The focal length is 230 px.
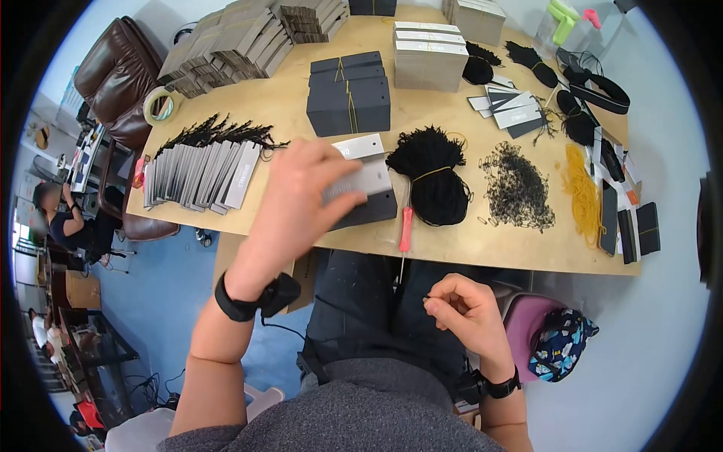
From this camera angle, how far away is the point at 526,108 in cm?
33.3

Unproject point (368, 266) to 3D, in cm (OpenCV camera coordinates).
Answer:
(1.2, 7.9, 52.4)

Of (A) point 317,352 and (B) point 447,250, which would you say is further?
(A) point 317,352

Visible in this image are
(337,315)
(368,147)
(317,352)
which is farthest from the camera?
(337,315)

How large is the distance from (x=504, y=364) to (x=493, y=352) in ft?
0.129

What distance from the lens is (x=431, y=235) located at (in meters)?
0.329

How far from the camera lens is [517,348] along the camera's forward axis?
20.45 inches

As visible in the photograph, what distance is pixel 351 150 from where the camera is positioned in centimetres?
28.0

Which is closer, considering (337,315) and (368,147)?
(368,147)

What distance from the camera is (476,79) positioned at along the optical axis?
1.227 feet

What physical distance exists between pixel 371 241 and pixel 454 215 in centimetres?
12.6

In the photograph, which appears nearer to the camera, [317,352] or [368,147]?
[368,147]

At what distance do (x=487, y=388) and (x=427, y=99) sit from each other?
0.500m

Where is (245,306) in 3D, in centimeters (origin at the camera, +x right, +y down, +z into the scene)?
(-12.0, 7.6, 20.6)

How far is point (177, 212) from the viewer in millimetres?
380

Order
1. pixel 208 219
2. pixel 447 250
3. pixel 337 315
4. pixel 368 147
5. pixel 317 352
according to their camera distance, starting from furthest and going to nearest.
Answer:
pixel 337 315
pixel 317 352
pixel 208 219
pixel 447 250
pixel 368 147

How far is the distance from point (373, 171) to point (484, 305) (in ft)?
0.631

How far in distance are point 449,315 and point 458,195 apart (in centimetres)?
16.7

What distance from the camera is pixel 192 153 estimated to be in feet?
1.208

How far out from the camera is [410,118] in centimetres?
36.8

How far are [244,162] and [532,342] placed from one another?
0.852 meters

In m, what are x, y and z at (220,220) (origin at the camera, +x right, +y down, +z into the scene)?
(-0.261, -0.020, 0.368)

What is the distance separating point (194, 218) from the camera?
0.373m
